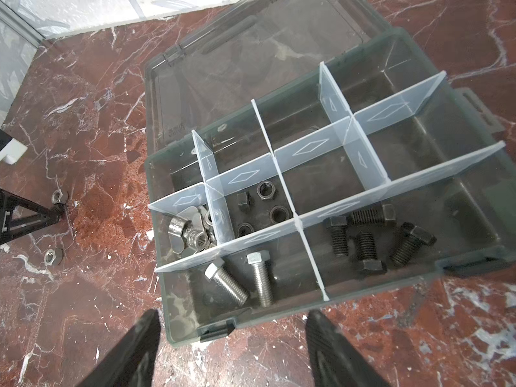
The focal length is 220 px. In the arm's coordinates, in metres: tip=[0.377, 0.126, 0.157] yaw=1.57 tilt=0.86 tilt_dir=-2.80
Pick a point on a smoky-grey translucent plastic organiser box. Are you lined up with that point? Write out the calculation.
Smoky-grey translucent plastic organiser box: at (464, 214)
Spot straight below the gripper: (278, 292)
Error right in the picture ≈ 0.164 m
Error up in the picture ≈ 0.061 m
Picture right, in the arm's axes = (cos(yaw), sin(yaw)) = (cos(1.57), sin(1.57)) = (0.001, 1.000)
Picture up, in the arm's axes = (-sin(yaw), cos(yaw)) = (-1.000, 0.001)
Move = error right × picture right + error up × picture up = 0.164 × (0.001, 1.000) + 0.061 × (-1.000, 0.001) = (-0.061, 0.164) m
Goal = tip + move = (0.377, 0.126) + (-0.061, 0.164) = (0.316, 0.290) m
Length of the move = √((-0.061)² + 0.164²) = 0.175 m
Lined up (within 0.02 m)? 0.175 ≥ 0.02, so no
